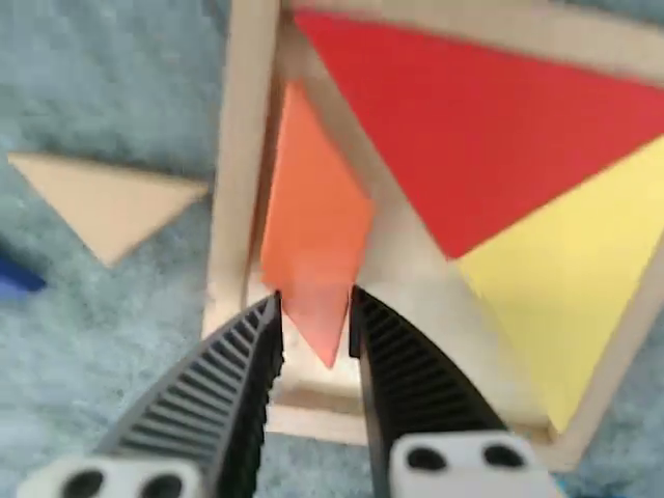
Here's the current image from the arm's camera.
the square wooden tray located at (244, 156) distance to camera ... 11.8 centimetres
the glossy red triangle located at (466, 135) distance to camera ... 11.4 centimetres
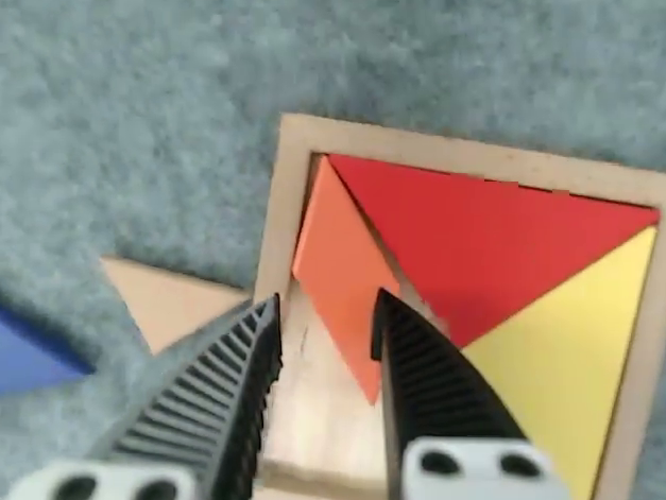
the yellow triangle located at (570, 350) distance to camera ... 14.7 centimetres
the plain wooden triangle located at (167, 297) distance to camera ... 14.9 centimetres
